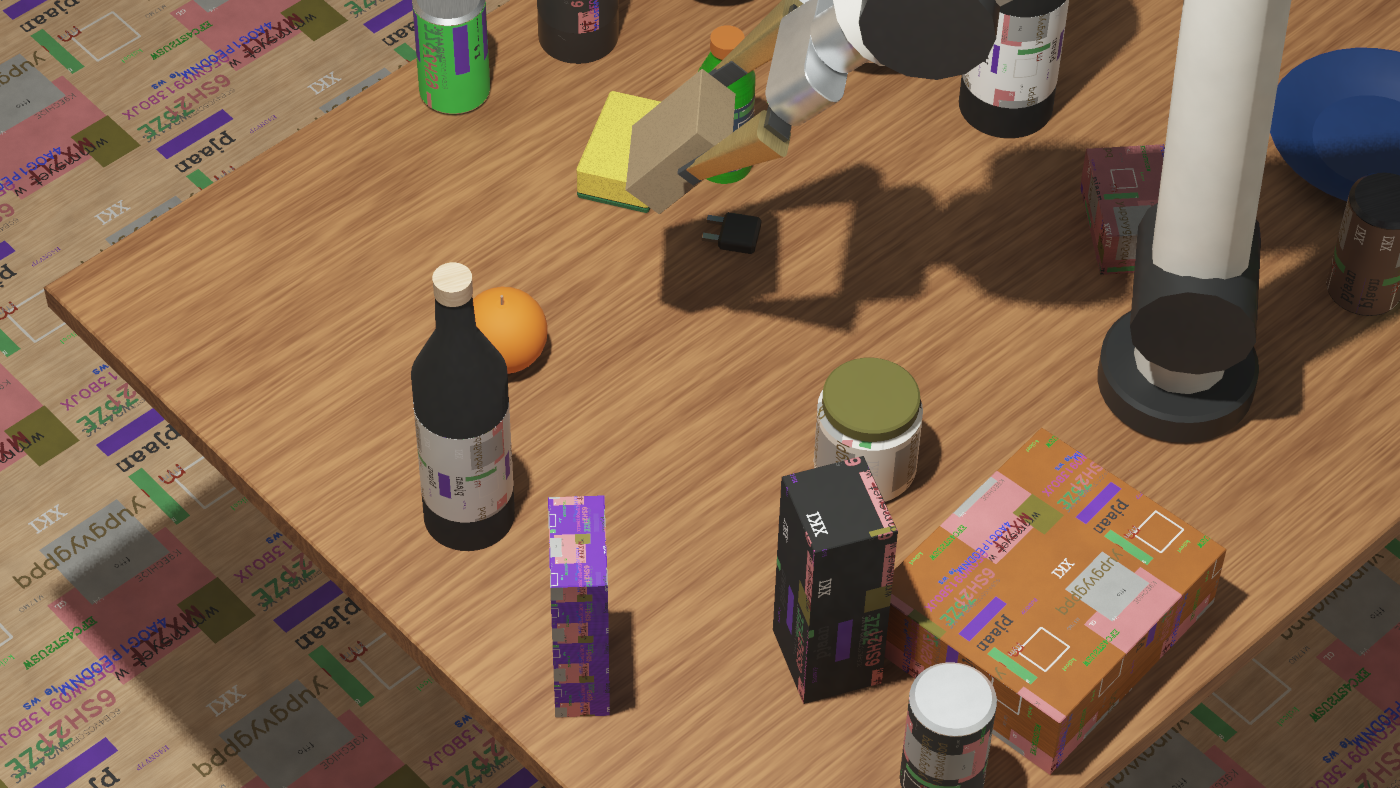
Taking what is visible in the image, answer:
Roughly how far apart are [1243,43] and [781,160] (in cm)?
62.8

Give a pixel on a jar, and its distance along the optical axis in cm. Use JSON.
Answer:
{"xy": [871, 421], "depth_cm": 255.6}

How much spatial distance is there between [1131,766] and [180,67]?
154.8cm

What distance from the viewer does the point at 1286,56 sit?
2.966m

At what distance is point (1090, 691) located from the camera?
2423 millimetres

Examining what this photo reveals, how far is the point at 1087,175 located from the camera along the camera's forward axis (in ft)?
9.247

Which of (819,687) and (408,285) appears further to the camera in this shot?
(408,285)

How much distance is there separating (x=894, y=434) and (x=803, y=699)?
9.14 inches

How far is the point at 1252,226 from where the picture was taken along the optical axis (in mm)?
2531

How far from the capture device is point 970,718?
235.0 cm

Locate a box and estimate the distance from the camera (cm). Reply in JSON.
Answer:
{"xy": [1119, 200], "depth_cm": 277.7}

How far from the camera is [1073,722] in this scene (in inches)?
95.79

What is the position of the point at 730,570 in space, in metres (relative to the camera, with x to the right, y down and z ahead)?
(0.025, 0.145, 2.582)

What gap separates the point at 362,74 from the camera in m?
4.048

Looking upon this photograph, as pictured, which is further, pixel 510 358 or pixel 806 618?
pixel 510 358

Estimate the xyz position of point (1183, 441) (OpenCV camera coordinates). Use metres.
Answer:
(0.411, 0.040, 2.667)

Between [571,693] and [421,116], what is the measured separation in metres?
0.676

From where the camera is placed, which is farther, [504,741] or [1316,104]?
[1316,104]

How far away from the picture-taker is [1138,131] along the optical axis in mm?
2902
